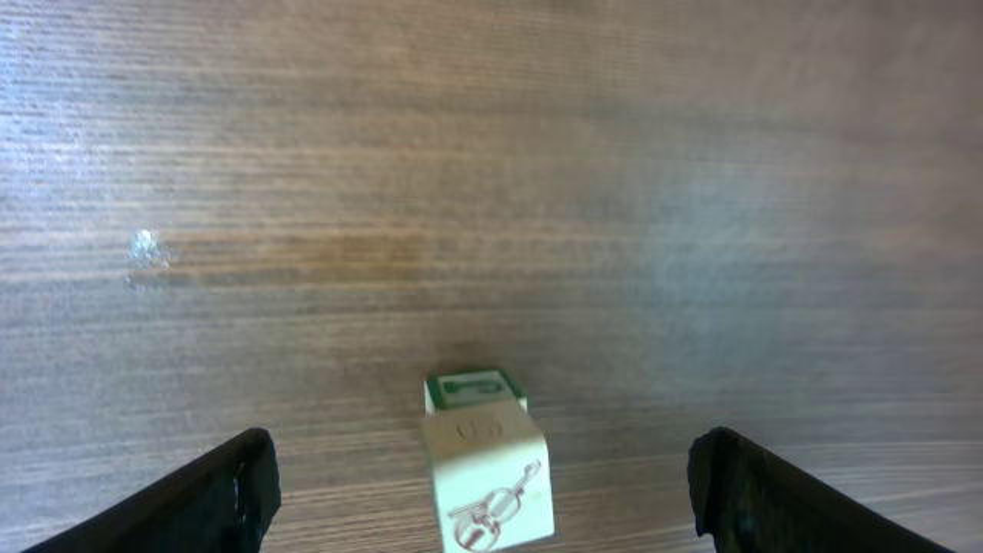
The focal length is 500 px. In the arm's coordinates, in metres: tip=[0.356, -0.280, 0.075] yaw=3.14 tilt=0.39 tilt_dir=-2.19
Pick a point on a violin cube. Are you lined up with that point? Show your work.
Violin cube: pixel (483, 438)
Where the gripper would land: (434, 338)
Error right in the image: about 0.007 m
Error up in the image: about -0.014 m
Image right, in the arm's axes = (cos(yaw), sin(yaw)) = (cos(3.14), sin(3.14)) = (-1.000, 0.002)
Image up, in the arm's axes = (-sin(yaw), cos(yaw)) = (-0.002, -1.000)
Move = error right * image right + error up * image up = 0.007 * (-1.000, 0.002) + (-0.014) * (-0.002, -1.000) = (-0.007, 0.014) m
Target = tip + move = (0.356, -0.280) + (-0.007, 0.014) = (0.349, -0.266) m
Length of the move = sqrt((-0.007)^2 + 0.014^2) = 0.016 m
Lined up (within 0.02 m)? 0.016 < 0.02, so yes
